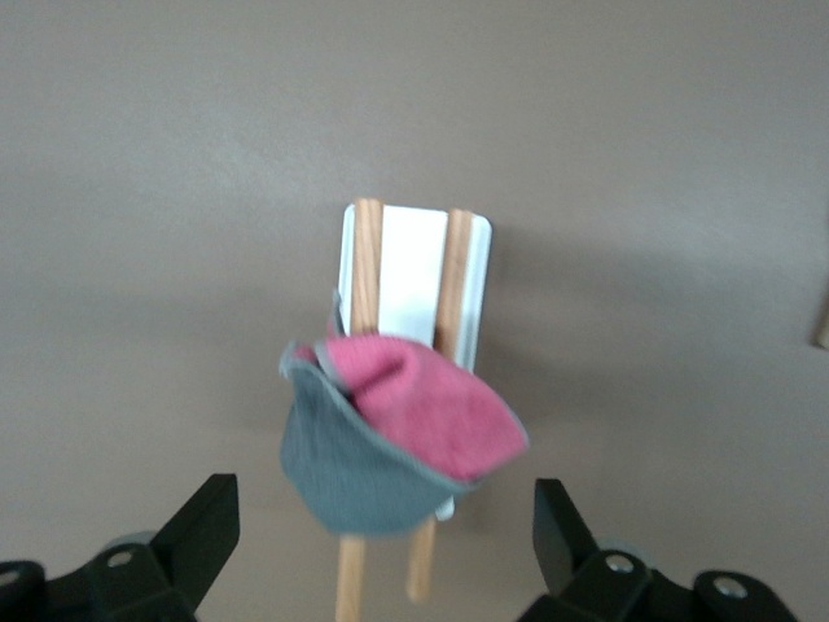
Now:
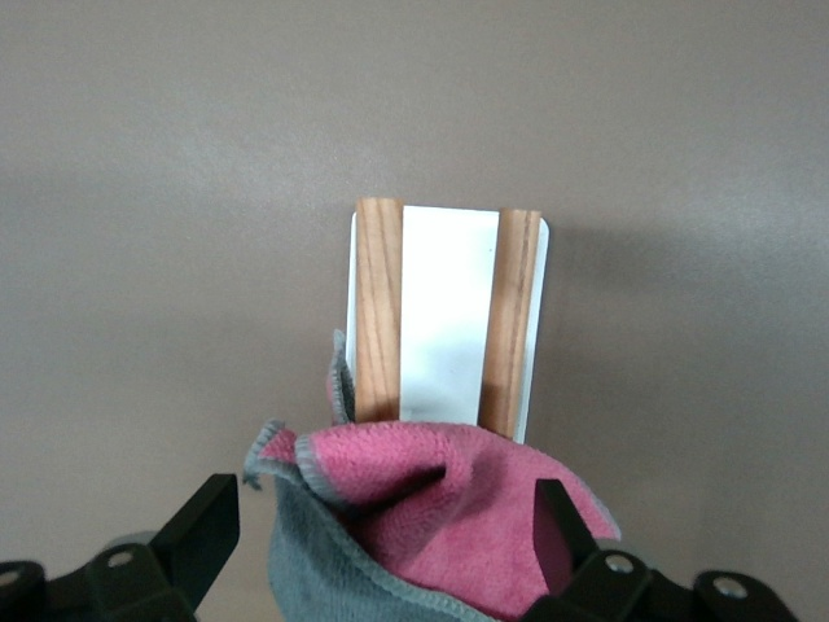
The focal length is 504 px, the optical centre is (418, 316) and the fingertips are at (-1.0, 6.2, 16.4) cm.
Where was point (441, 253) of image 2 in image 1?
[410, 241]
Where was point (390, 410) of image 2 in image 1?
[372, 331]
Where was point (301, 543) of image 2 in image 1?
[312, 417]
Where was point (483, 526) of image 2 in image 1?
[430, 415]
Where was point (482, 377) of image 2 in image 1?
[434, 322]
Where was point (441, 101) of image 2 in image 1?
[413, 129]
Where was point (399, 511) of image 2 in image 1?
[376, 390]
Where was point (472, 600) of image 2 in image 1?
[422, 461]
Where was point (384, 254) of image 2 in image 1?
[371, 235]
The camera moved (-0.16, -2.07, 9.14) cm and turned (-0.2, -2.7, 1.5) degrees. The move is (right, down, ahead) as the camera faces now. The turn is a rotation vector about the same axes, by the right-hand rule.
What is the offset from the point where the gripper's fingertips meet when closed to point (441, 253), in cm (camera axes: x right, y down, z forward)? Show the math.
Same point in image 1: (410, 241)
Lens distortion: small, but the point shifts too little to triangulate reliably
Depth: about 26.5 cm
Right of the camera = (x - centre x) * depth / focal length = (441 - 418) * 26.5 / 504 = 1.2 cm
Down from the camera = (y - centre y) * depth / focal length = (253 - 316) * 26.5 / 504 = -3.3 cm
Offset = (right, down, depth) - fingertips = (1.2, -3.3, 26.5) - (-1.0, 6.2, 16.4) = (2.2, -9.5, 10.1) cm
Between the fingers? no
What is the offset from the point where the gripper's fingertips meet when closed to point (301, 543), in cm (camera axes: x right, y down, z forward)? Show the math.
Same point in image 1: (312, 417)
Lens distortion: small
Corrected for the turn = (312, 417) rotated by (0.2, 2.7, -1.5) degrees = (339, 417)
Disparity in y = 417 - 543 = -126 px
Pixels from centre = 417 - 316 = 101 px
Depth = (focal length * move down - pixels from centre * move ahead) / disparity = (504 * (-2.07) - 101 * 9.14) / (-126) = (-1043.28 - 923.14) / (-126) = -1966.42 / (-126) = 15.6 cm
Right of the camera = (x - centre x) * depth / focal length = (301 - 418) * 15.6 / 504 = -3.6 cm
Down from the camera = (y - centre y) * depth / focal length = (543 - 316) * 15.6 / 504 = 7.0 cm
Offset = (right, down, depth) - fingertips = (-3.6, 7.0, 15.6) - (-1.0, 6.2, 16.4) = (-2.6, 0.8, -0.8) cm
Between the fingers? maybe
